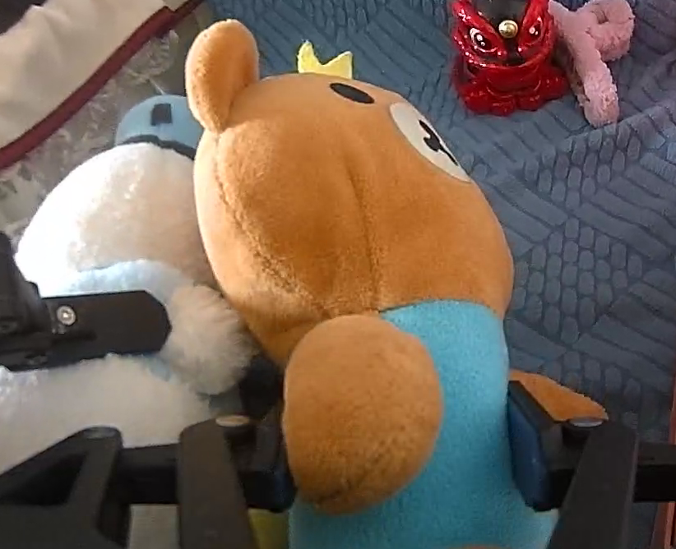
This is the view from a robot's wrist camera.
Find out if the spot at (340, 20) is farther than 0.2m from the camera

yes

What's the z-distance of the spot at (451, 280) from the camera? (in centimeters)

12.1cm

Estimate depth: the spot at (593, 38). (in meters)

0.313m

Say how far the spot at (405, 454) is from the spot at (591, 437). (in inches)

1.2in

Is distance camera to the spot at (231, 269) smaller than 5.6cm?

no

